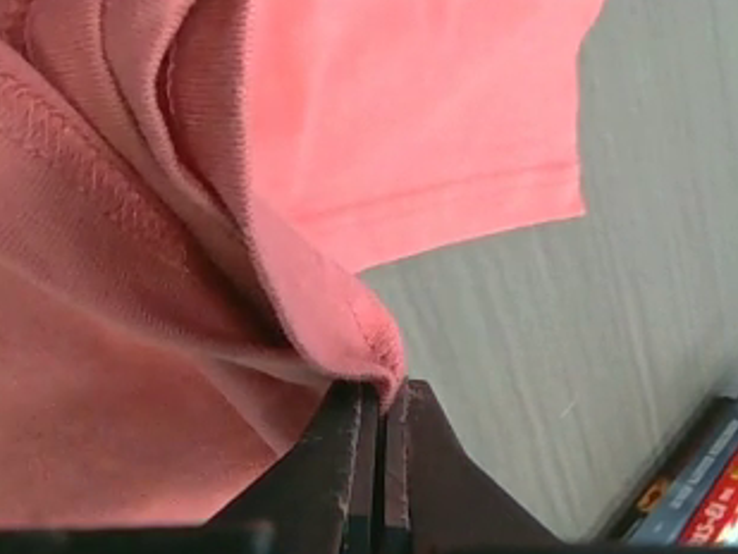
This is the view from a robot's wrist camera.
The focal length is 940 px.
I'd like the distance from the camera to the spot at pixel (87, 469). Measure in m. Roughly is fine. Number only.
0.19

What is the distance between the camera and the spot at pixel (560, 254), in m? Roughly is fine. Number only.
0.37

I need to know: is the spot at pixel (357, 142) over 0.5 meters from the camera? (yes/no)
no

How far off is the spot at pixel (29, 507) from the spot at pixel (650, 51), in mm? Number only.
311

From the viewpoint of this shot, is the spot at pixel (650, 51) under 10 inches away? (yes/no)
no

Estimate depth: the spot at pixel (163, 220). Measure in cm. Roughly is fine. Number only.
12

